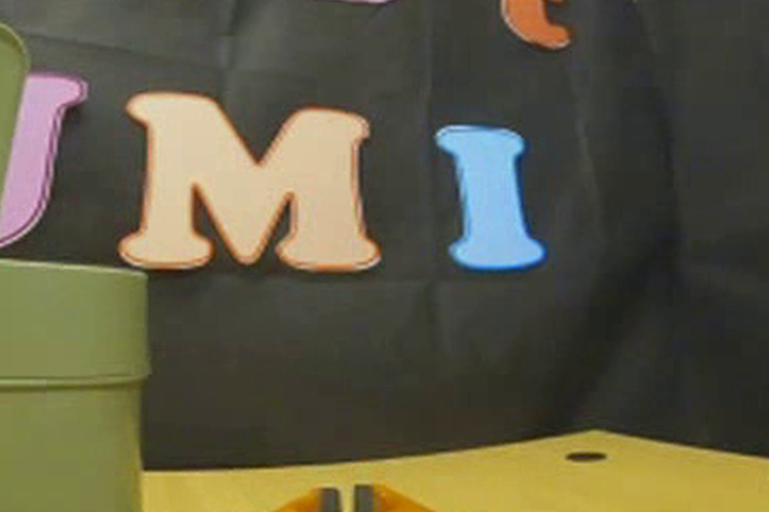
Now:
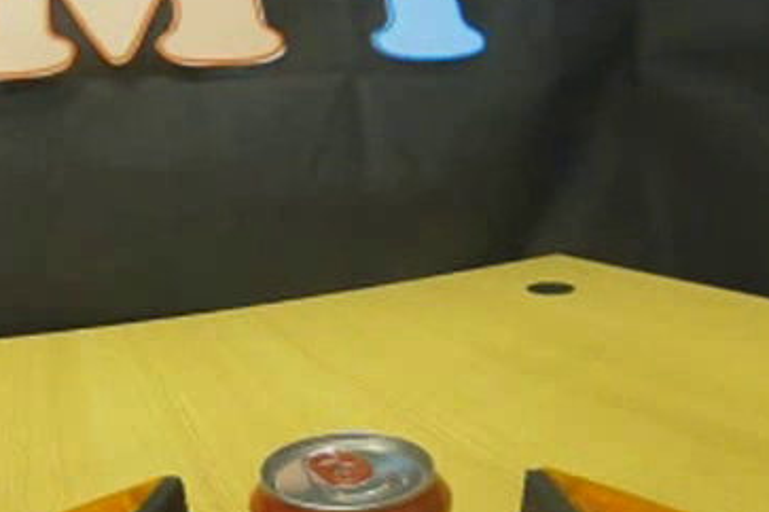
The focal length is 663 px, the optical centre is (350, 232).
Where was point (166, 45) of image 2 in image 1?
[285, 250]
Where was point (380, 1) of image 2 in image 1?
[458, 215]
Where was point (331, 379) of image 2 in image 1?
out of view
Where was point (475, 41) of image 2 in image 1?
[536, 251]
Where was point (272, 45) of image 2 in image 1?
[370, 254]
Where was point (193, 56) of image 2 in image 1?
[307, 261]
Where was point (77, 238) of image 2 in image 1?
[195, 398]
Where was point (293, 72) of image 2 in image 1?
[385, 277]
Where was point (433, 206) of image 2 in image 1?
[496, 388]
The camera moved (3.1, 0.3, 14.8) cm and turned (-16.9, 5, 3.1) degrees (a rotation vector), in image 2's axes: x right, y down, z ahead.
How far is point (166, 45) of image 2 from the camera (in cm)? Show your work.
Match in image 1: (285, 250)
Lens distortion: too large to triangulate
Depth ≈ 66.5 cm
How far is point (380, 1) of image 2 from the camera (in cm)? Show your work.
Match in image 1: (458, 215)
Lens distortion: too large to triangulate
Depth ≈ 76.7 cm
